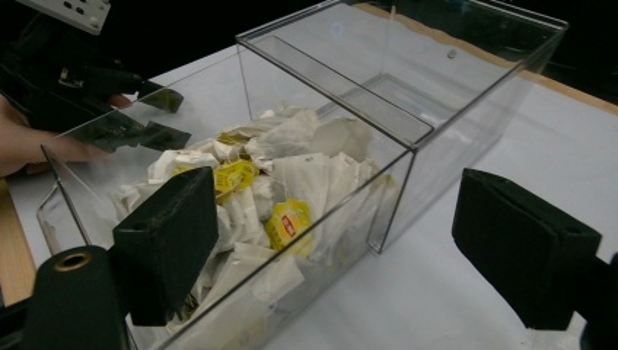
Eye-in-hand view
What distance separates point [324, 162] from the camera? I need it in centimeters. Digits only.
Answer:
18.8
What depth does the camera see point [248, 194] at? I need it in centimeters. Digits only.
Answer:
19.6
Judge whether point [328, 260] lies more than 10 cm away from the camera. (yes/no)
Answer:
yes
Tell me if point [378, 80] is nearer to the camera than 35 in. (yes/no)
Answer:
yes
